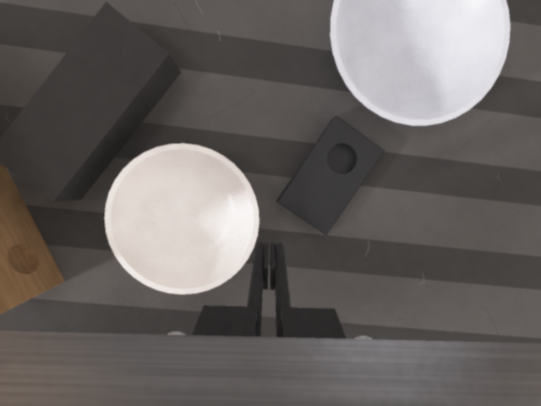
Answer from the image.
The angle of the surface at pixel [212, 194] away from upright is 88°.
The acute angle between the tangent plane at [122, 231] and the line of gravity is 29°.
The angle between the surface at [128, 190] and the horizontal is 60°.
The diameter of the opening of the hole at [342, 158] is 2 cm.
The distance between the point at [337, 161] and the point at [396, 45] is 8 cm.
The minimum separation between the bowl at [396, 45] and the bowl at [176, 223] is 7 cm.
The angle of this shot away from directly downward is 5°.
